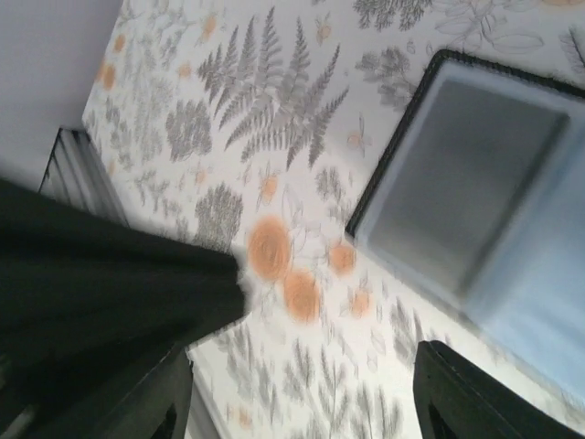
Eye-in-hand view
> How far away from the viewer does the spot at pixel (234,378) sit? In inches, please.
10.9 in.
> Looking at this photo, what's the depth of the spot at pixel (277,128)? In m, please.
0.260 m.
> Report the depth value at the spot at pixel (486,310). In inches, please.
6.6 in.
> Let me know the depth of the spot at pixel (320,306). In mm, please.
229 mm.
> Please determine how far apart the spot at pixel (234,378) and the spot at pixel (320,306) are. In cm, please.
9.6 cm.
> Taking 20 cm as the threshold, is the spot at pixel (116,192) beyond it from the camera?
Yes.
